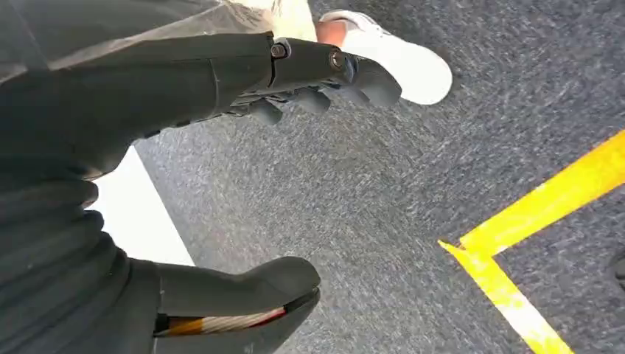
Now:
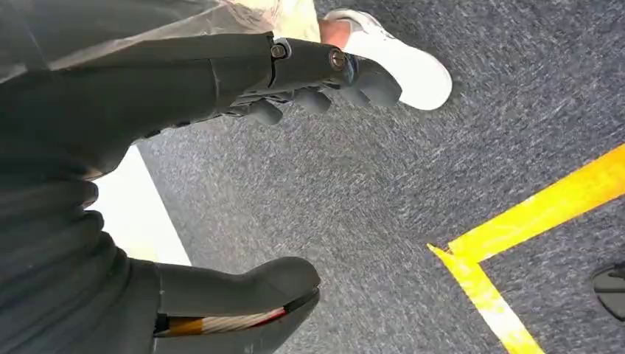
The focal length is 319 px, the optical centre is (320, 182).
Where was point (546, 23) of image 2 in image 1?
[543, 8]
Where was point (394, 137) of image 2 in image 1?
[397, 134]
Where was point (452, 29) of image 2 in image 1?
[449, 22]
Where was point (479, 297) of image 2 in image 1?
[495, 292]
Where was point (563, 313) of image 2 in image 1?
[585, 303]
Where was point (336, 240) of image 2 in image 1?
[345, 244]
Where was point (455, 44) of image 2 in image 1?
[453, 36]
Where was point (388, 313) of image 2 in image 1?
[403, 315]
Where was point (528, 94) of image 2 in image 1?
[530, 81]
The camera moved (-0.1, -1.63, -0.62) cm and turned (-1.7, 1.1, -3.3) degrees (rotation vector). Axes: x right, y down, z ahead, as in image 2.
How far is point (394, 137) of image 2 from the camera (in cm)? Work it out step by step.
Same point in image 1: (397, 134)
Lens distortion: small
With the camera's turn undone = (397, 134) rotated by (1.7, -1.1, 3.3) degrees = (394, 129)
Disparity in y = 129 - 137 = -8 px, too small to triangulate
Depth ≈ 69.3 cm
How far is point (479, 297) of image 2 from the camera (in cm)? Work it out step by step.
Same point in image 1: (495, 292)
Lens distortion: small
With the camera's turn undone = (495, 292) rotated by (1.7, -1.1, 3.3) degrees = (479, 290)
Disparity in y = 290 - 297 = -7 px, too small to triangulate
Depth ≈ 64.5 cm
